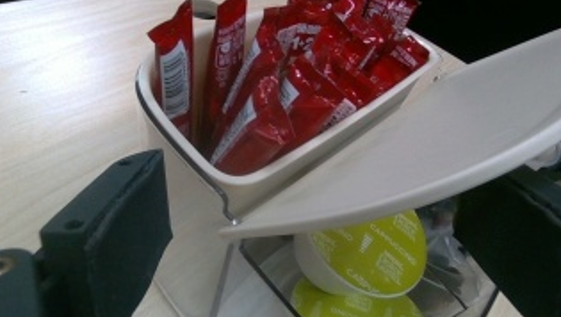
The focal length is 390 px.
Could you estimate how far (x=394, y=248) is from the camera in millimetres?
147

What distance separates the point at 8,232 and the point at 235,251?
175 mm

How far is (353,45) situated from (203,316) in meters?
0.148

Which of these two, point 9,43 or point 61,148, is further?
point 9,43

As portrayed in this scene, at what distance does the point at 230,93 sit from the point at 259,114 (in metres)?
0.036

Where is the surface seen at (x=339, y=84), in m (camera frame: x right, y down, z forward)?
(0.026, -0.033, 0.171)

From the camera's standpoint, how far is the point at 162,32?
0.127 metres

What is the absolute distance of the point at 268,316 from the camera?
170 mm

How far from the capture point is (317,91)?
0.144 m

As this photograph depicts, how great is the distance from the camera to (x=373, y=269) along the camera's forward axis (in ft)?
0.453

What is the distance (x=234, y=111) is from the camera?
0.161m

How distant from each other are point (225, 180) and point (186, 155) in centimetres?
1.6

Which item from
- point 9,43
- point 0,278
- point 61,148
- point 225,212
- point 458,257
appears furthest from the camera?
point 9,43

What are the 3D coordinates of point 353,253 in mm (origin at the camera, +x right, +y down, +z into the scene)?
(26, 34, 138)

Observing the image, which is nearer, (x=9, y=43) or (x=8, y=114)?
(x=8, y=114)

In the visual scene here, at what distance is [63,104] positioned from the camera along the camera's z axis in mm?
300

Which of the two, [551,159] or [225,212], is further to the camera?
[551,159]

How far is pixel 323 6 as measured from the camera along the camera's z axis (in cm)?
18.5

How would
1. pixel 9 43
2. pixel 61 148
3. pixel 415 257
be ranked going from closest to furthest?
pixel 415 257, pixel 61 148, pixel 9 43

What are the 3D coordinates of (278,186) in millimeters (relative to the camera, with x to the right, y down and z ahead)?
(-1, 10, 135)

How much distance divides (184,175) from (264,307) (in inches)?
2.88

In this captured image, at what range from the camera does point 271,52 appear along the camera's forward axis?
0.144 metres

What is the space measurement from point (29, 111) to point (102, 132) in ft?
0.188
